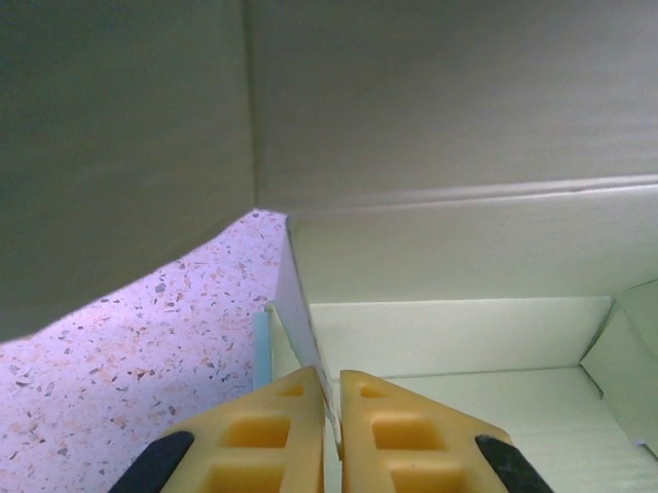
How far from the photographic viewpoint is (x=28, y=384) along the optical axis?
14.3cm

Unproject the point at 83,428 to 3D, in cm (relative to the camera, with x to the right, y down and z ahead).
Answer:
(-8.6, 6.4, 13.8)

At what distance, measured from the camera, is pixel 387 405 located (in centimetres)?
7.3

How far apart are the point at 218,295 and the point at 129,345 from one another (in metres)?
0.041

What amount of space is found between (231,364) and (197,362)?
0.013 m

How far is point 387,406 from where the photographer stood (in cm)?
7.2

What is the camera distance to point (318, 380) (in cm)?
8.3

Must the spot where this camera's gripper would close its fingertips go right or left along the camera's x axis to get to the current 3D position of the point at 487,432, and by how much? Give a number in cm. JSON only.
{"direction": "right", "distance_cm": 2.4}

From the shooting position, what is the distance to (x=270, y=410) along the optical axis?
7.1cm

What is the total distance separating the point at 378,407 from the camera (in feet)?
0.236

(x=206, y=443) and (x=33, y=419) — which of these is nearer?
(x=206, y=443)

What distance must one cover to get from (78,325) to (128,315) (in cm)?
1.8

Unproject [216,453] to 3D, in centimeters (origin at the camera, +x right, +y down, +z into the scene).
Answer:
(-1.6, 3.0, 5.8)

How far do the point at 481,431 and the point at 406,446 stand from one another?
0.015m

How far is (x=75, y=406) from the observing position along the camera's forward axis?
0.465ft

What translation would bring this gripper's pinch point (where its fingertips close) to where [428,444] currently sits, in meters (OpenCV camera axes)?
(0.016, 0.001, -0.023)

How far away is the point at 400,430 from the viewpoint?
0.232 ft

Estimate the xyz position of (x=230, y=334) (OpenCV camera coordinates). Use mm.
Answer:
(-42, 38, 171)

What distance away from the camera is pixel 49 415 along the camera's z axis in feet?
0.454

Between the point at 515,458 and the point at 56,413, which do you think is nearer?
the point at 515,458

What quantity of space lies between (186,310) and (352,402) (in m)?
0.119

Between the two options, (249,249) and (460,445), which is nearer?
(460,445)

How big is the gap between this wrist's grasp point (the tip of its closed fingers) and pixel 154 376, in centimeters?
9.3

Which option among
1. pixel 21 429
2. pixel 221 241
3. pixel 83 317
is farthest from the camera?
pixel 221 241

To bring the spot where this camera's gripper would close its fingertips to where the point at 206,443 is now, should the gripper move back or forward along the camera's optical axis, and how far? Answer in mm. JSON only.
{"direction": "back", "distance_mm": 32}

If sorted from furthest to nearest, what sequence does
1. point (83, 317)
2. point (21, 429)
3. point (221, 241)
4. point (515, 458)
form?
point (221, 241) > point (83, 317) > point (21, 429) > point (515, 458)
